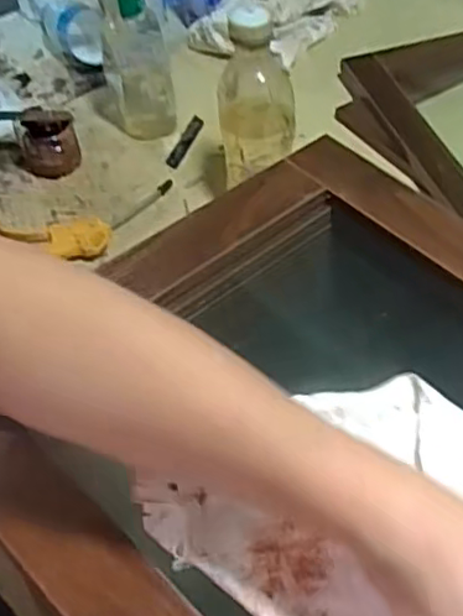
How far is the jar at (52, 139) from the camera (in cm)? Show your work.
Edges: (48, 109), (48, 179)
Physical size ~ 7.9 cm
Apparent size = 179 - 109 = 70 px
Focal length ~ 730 px
Distance = focal length * physical size / apparent size = 730 * 7.9 / 70 = 82.4 cm
